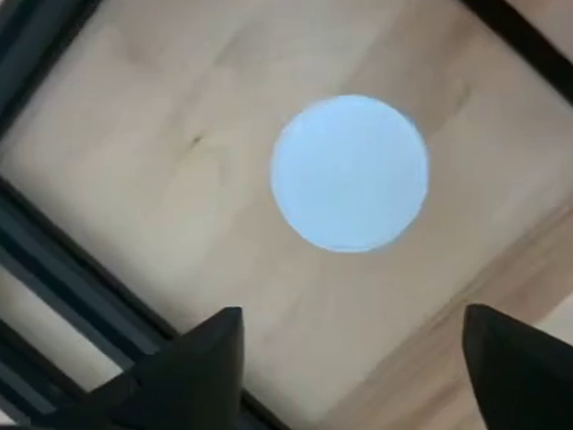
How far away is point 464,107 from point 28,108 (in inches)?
7.13

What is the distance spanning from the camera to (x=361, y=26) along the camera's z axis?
0.648 feet

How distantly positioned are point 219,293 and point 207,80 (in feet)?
0.293

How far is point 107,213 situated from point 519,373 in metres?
0.184

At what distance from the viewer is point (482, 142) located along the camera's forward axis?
197mm

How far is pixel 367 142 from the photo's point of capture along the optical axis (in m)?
0.139

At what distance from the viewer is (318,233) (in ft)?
0.470

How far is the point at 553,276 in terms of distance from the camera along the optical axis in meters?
0.200

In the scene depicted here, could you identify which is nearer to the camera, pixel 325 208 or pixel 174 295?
pixel 325 208

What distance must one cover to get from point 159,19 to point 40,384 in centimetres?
16.1

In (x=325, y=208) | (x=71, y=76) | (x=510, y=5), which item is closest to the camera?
(x=325, y=208)

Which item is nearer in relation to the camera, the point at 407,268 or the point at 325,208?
the point at 325,208

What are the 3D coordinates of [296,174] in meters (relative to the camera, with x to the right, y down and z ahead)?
(0.003, -0.011, 0.141)

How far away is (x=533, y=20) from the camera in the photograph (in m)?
0.189

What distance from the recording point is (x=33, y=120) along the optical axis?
0.218 m

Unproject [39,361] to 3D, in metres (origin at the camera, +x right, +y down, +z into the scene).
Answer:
(-0.110, 0.065, 0.222)

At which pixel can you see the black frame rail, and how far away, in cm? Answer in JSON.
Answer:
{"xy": [40, 268], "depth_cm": 21.0}

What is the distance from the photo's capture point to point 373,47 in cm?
19.8
